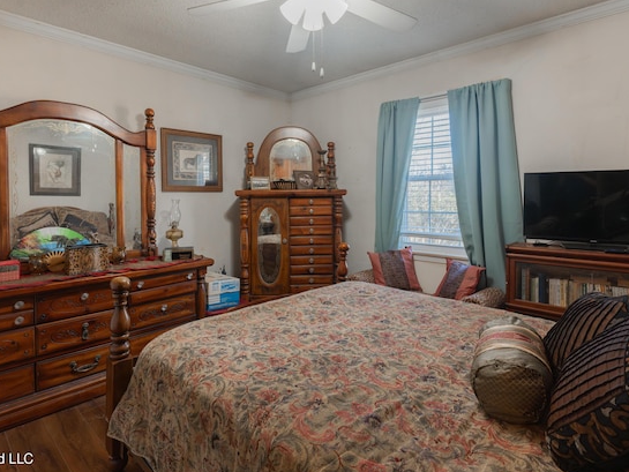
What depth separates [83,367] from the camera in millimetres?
2511

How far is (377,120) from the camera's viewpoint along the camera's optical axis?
3.92 m

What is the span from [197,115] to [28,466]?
10.00 feet

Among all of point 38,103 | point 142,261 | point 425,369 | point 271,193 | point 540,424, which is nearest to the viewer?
point 540,424

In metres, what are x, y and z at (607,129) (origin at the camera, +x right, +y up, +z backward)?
(2.02, 0.73, -2.72)

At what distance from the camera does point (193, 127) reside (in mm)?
3757

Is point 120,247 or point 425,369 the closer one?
point 425,369

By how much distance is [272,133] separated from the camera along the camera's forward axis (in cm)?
419

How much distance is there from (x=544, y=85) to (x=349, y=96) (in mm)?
1852

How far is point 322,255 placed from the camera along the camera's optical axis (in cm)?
394

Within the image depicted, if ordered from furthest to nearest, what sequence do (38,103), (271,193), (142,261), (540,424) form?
1. (271,193)
2. (142,261)
3. (38,103)
4. (540,424)

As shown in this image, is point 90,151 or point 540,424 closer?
point 540,424

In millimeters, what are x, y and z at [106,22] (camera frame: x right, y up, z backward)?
(-1506, 1545, -2719)

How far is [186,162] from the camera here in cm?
370

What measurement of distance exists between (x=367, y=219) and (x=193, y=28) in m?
2.39

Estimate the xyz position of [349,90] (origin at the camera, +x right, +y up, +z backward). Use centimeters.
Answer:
(37, 157, -416)

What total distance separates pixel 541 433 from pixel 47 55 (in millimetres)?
3645

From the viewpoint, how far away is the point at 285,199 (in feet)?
12.7

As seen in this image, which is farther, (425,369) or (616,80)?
(616,80)

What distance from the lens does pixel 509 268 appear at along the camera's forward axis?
291 centimetres

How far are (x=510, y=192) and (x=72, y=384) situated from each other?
347 centimetres

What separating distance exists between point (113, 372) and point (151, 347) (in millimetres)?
228

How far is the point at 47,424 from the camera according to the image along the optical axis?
7.30 ft
